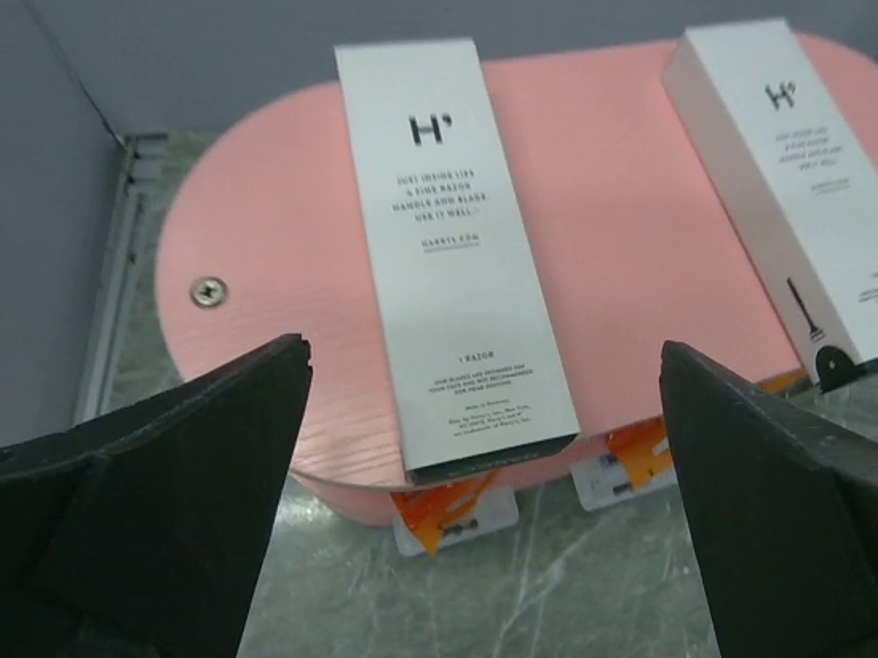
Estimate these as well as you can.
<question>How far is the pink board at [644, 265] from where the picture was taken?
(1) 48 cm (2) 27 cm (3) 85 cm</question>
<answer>2</answer>
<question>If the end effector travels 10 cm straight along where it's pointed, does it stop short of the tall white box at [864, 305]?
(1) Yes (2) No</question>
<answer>2</answer>
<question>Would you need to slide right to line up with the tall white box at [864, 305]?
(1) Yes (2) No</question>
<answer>1</answer>
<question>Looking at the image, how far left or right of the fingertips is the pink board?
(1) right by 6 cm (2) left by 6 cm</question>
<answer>1</answer>
